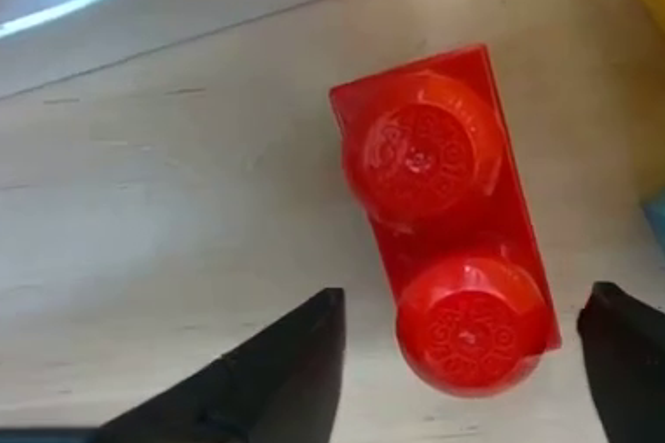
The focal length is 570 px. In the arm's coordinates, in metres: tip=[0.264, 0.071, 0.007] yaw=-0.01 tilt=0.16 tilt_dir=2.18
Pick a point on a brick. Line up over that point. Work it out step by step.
Brick: at (442, 246)
Spot straight below the gripper: (464, 268)
Error right in the image ≈ -0.004 m
Error up in the image ≈ 0.013 m
Image right, in the arm's axes = (cos(yaw), sin(yaw)) = (cos(-0.01), sin(-0.01)) = (1.000, -0.010)
Image up, in the arm's axes = (-sin(yaw), cos(yaw)) = (0.010, 1.000)
Move = error right · image right + error up · image up = -0.004 · (1.000, -0.010) + 0.013 · (0.010, 1.000) = (-0.004, 0.013) m
New position = tip + move = (0.264, 0.071) + (-0.004, 0.013) = (0.260, 0.084) m
Length of the move = √((-0.004)² + 0.013²) = 0.014 m
Already lined up (within 0.02 m)? 0.014 < 0.02, so yes
